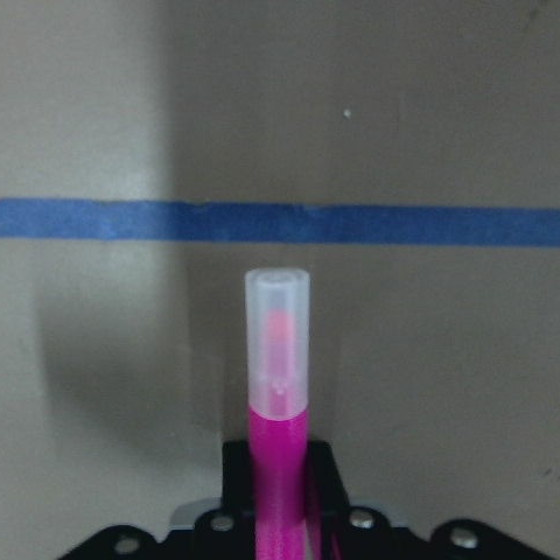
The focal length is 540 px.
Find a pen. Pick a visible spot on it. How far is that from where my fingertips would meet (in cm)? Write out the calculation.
Where the fingertips would meet: pixel (276, 476), depth ≈ 16.0 cm
Pen: pixel (275, 291), depth ≈ 13.7 cm
Forward = object depth − fingertip depth = 13.7 − 16.0 = -2.3 cm
Right of the fingertips ≈ -0.2 cm
Down from the fingertips ≈ -5.5 cm
Total distance = √(forward² + right² + down²) = √((-2.3)² + (-0.2)² + (-5.5)²) = 6.0 cm
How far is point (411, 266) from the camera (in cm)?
14.1
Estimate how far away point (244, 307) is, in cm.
14.3
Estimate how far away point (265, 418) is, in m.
0.141
